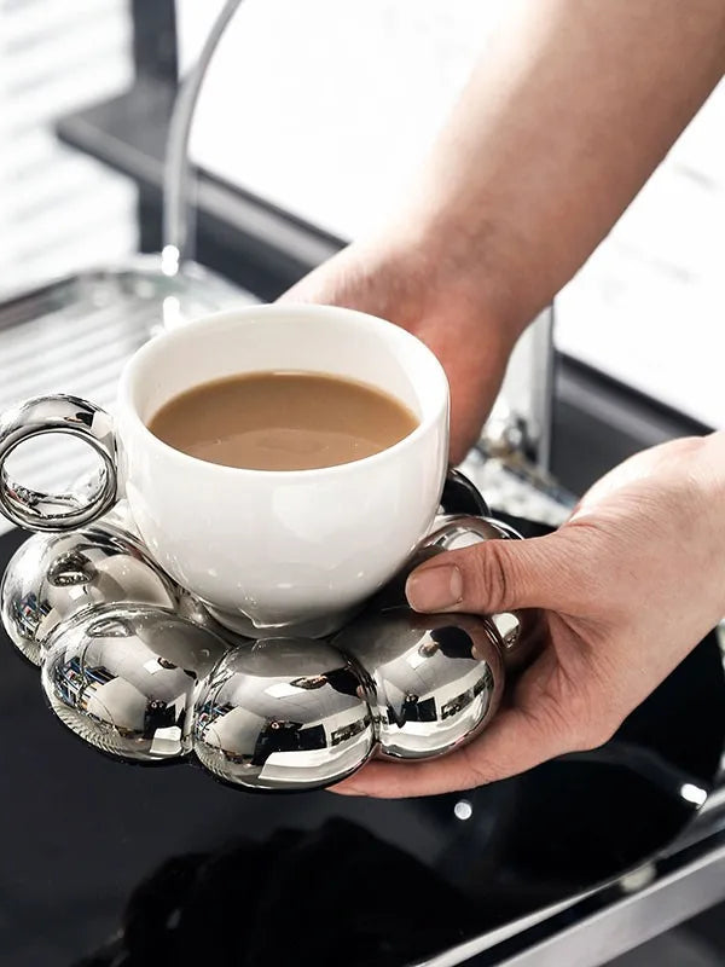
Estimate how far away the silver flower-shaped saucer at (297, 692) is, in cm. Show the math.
Opposite edges: (0, 600), (499, 705)
Real size ≈ 13.2 cm
Size in the image = √((499 - 0)² + (705 - 600)²) = 510 px
Focal length ≈ 3130 px
Depth = focal length × real size / size in the image = 3130 × 13.2 / 510 = 81.0 cm
